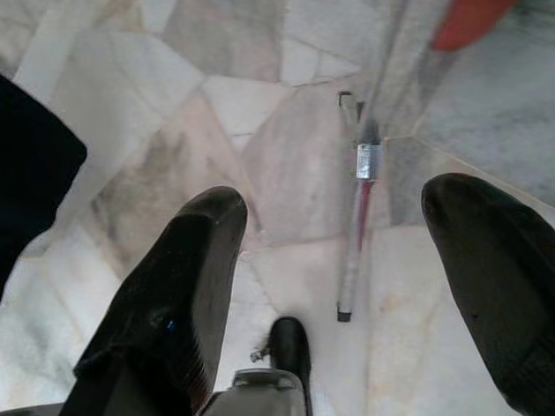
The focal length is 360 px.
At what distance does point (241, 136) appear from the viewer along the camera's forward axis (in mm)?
688

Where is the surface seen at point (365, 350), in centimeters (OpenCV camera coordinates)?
(15.1, 24.4, 61.0)

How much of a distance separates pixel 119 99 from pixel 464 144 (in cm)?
69.5

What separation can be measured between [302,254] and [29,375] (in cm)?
56.6

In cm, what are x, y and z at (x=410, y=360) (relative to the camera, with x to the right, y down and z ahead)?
(22.5, 25.6, 60.0)

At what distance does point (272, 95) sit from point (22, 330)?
2.184ft

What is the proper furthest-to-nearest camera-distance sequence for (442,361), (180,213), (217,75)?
(217,75) > (442,361) > (180,213)

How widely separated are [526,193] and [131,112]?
769 millimetres

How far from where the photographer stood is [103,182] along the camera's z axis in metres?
0.714

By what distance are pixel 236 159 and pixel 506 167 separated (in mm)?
488

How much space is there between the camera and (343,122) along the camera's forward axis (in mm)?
664

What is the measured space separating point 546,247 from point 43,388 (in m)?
0.844

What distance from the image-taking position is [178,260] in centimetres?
6.4

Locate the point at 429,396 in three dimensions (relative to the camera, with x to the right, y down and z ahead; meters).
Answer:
(0.252, 0.313, 0.591)

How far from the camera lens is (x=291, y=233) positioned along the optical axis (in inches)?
25.59

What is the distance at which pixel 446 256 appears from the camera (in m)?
0.092

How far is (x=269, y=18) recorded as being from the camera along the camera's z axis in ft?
2.346

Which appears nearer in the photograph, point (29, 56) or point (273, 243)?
point (273, 243)

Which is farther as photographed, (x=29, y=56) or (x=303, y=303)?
(x=29, y=56)

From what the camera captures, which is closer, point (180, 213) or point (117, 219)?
point (180, 213)

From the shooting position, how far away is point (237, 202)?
10.0cm

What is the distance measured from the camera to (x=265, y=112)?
0.688 meters

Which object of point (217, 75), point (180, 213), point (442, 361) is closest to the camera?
point (180, 213)
